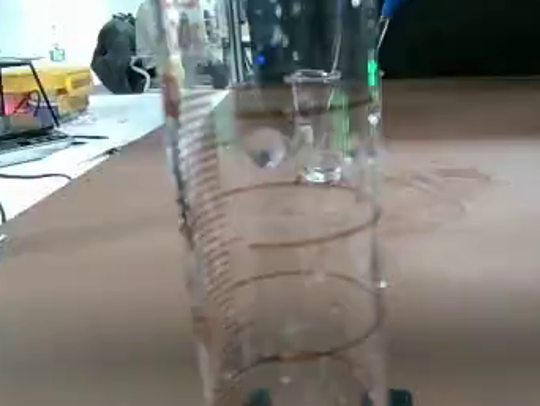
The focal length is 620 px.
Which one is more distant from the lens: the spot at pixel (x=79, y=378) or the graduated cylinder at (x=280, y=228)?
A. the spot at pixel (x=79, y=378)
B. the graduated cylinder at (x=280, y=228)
A
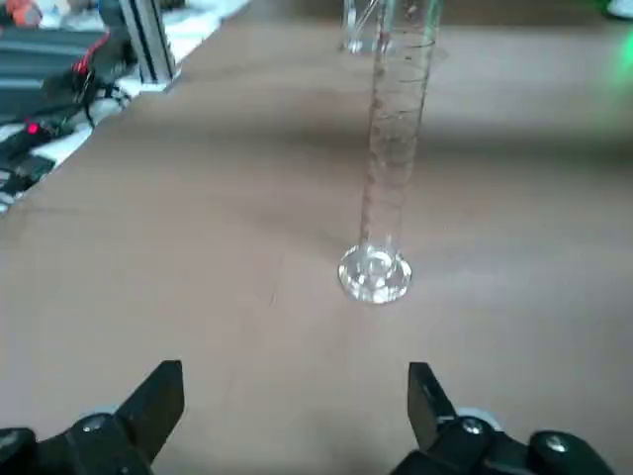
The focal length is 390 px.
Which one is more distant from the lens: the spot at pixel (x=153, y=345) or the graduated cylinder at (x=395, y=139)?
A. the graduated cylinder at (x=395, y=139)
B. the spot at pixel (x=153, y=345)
B
